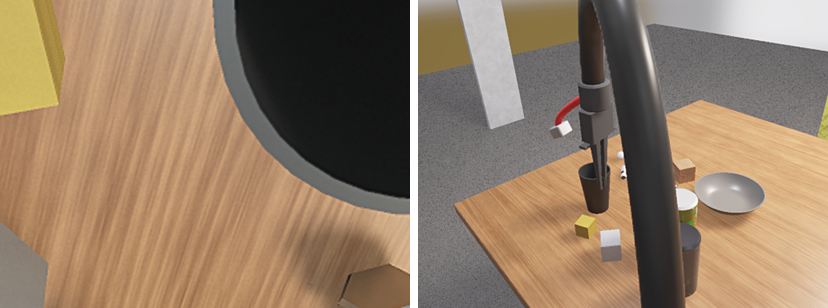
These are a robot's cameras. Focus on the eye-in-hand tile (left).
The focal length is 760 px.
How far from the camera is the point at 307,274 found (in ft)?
0.858

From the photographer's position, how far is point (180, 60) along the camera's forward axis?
22.1 cm

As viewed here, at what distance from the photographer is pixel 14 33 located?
0.177 m

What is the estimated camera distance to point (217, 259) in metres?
0.255

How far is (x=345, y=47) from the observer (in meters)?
0.171
